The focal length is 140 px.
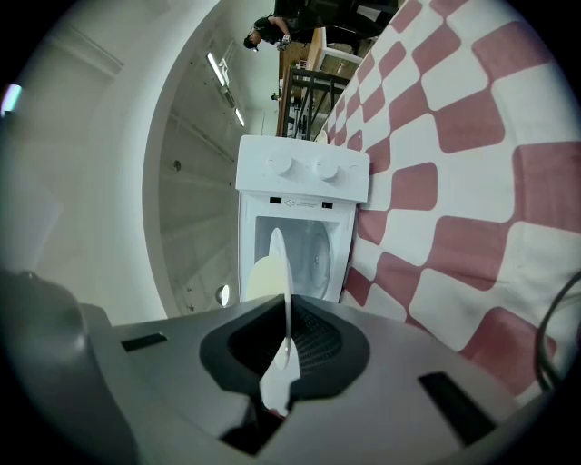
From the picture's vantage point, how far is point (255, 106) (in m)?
3.820

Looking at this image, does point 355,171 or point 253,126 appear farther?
point 253,126

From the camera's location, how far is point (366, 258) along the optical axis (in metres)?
0.254

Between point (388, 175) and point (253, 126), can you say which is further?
point (253, 126)

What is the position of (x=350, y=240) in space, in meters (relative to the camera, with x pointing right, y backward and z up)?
(0.130, -0.286, -0.025)

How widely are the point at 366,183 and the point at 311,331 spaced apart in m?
0.255

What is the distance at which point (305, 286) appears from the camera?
0.522 meters

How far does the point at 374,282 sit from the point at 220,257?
15.922ft

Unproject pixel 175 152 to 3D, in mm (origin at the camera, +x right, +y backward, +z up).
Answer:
(-2236, -1967, 1486)

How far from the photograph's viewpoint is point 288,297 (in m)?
0.099

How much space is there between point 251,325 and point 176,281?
352.5 cm

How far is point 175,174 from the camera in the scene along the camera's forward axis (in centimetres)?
214.6

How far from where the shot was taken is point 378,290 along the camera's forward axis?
0.687 feet

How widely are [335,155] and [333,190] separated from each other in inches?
2.47

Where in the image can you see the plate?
(275, 263)

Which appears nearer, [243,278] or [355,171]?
[355,171]

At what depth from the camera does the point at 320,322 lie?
7.0cm

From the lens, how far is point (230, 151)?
4067 millimetres

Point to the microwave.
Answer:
[305, 195]
